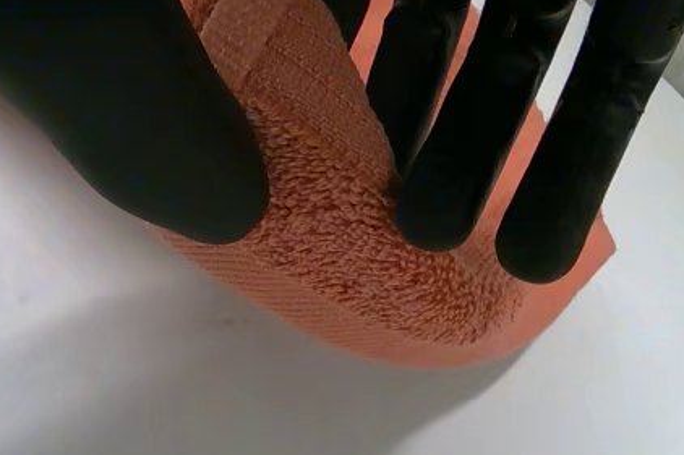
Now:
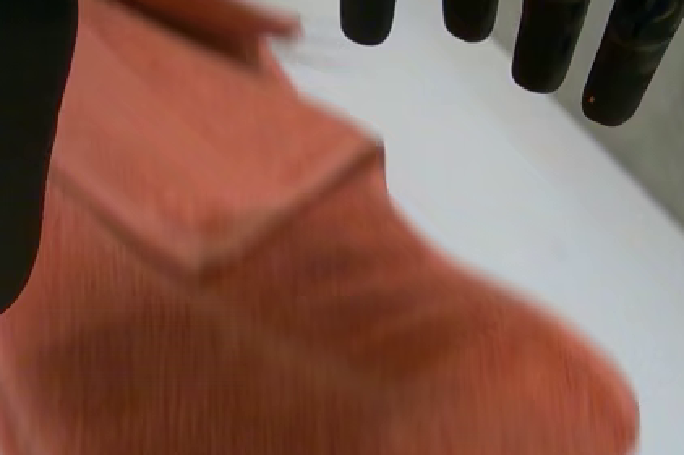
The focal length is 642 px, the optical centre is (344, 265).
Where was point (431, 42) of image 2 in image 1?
out of view
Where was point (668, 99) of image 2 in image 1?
out of view
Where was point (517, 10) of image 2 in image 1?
out of view
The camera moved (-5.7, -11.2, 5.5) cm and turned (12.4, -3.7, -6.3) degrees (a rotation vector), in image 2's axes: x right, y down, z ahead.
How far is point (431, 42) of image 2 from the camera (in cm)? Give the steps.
In image 1: out of view, so can't triangulate
Depth by eye ≈ 61.4 cm
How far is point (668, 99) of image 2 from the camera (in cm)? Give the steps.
In image 1: out of view, so can't triangulate
Depth by eye ≈ 60.2 cm
